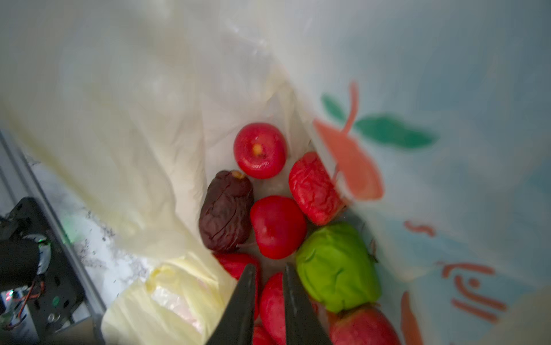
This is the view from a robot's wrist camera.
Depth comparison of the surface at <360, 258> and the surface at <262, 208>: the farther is the surface at <262, 208>.
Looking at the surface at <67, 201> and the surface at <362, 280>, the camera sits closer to the surface at <362, 280>.
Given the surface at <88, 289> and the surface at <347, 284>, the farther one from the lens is the surface at <88, 289>.
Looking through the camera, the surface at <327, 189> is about 172mm away.
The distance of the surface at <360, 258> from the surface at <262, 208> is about 94mm.
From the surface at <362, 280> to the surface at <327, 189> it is 73mm.
